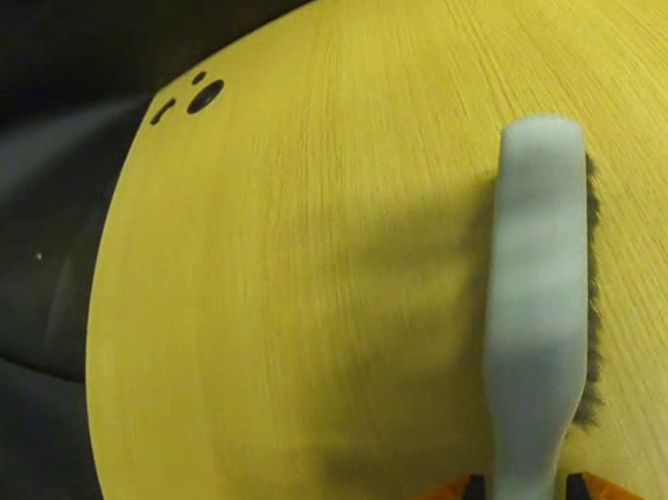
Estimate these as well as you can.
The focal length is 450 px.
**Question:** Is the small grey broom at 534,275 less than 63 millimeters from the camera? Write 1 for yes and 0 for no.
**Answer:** 0

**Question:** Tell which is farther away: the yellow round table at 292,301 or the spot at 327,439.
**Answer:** the yellow round table at 292,301

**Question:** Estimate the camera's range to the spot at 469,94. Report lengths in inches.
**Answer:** 10.5 inches

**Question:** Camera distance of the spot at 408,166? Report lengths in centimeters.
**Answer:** 26.2 centimeters

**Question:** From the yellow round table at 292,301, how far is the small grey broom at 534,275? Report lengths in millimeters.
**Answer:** 160 millimeters

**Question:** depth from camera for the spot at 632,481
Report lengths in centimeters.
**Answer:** 12.2 centimeters

